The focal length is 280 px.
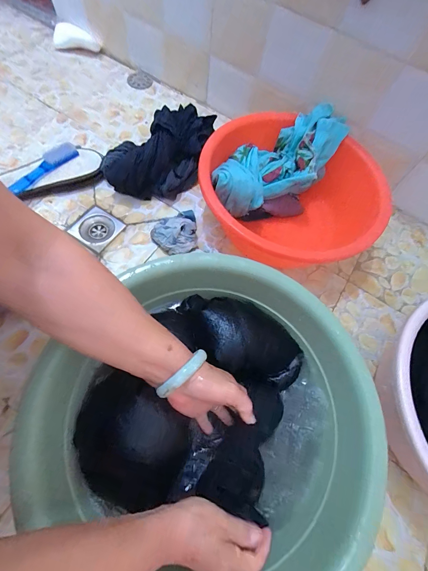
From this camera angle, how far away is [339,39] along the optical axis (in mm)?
588

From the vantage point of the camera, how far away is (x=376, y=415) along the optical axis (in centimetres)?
37.3

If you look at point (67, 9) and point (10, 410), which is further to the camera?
point (67, 9)

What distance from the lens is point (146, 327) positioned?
31.3 cm

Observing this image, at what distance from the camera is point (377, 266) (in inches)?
26.70

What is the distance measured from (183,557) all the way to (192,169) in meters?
0.664

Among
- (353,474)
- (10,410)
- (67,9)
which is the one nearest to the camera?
(353,474)

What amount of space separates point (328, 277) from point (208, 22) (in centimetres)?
61.1

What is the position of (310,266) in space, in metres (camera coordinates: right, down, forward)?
(0.223, -0.043, 0.654)

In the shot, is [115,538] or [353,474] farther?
[353,474]

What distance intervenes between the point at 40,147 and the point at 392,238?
89.4 centimetres

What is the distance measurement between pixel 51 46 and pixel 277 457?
1.154 metres

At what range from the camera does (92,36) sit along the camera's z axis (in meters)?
0.780

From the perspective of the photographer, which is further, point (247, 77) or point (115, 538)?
point (247, 77)

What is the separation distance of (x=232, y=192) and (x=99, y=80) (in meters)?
0.576

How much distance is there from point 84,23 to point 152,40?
21.1 centimetres

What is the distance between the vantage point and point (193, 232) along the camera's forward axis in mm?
619

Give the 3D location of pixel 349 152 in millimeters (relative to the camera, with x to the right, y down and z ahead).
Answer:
(316, -312, 663)

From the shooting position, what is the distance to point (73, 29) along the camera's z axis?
790 mm

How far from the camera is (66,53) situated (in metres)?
0.807

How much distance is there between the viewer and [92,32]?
771mm

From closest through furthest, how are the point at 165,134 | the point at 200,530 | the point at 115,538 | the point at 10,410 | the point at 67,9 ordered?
the point at 115,538
the point at 200,530
the point at 10,410
the point at 165,134
the point at 67,9

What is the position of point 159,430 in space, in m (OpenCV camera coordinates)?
(-0.080, 0.214, 0.420)
